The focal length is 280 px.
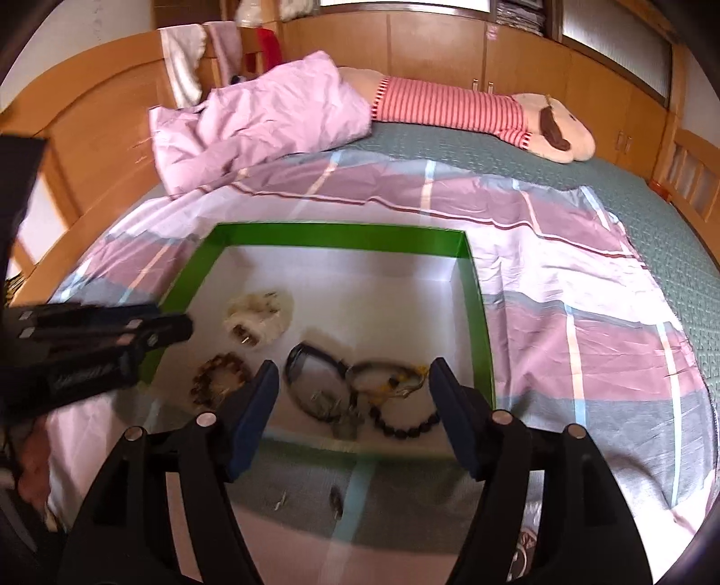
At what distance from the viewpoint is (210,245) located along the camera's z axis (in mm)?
281

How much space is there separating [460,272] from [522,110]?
839mm

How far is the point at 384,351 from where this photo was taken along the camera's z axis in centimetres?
25.5

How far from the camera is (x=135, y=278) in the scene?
1.132ft

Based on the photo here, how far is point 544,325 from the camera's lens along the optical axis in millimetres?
252

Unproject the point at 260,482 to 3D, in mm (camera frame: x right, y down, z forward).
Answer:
(-76, 151, 175)

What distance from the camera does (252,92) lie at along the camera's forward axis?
20.59 inches

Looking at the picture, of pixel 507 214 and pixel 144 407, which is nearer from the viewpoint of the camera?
pixel 144 407

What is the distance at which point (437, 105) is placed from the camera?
0.735 metres

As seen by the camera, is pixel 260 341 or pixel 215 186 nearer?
pixel 260 341

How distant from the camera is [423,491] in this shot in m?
0.163

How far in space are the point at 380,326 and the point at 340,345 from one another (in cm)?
4.4

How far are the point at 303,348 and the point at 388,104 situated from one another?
0.866 metres

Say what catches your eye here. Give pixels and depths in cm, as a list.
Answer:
- black watch [315, 387]: 23.3 cm

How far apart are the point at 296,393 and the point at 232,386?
63mm

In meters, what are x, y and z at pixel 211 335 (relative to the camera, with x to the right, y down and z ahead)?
(-0.158, 0.046, 0.273)

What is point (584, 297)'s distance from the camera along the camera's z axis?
0.915 feet

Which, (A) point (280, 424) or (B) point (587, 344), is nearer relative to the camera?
(A) point (280, 424)
